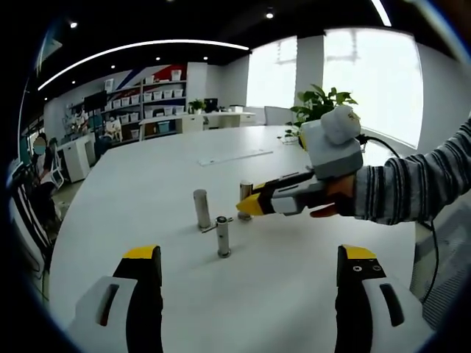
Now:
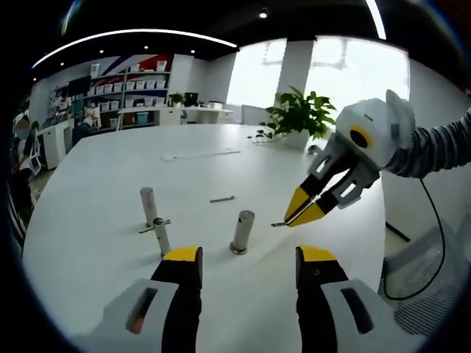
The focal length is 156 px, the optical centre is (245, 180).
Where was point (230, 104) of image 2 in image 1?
[251, 107]
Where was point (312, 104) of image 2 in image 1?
[334, 100]
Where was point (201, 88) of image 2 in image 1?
[219, 93]
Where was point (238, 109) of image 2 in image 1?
[260, 111]
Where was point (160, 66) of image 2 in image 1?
[175, 75]
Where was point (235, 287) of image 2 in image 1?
[293, 277]
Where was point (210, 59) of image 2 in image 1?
[224, 64]
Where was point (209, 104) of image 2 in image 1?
[230, 108]
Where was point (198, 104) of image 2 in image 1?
[219, 109]
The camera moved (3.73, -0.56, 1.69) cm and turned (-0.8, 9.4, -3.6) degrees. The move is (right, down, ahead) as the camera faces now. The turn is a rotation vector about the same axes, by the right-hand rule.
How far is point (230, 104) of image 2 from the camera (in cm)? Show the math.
Same point in image 1: (251, 107)
Lens distortion: too large to triangulate
Estimated depth ≈ 403.3 cm
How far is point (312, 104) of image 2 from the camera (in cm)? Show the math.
Same point in image 1: (334, 100)
Lens distortion: too large to triangulate
Estimated depth ≈ 77.1 cm
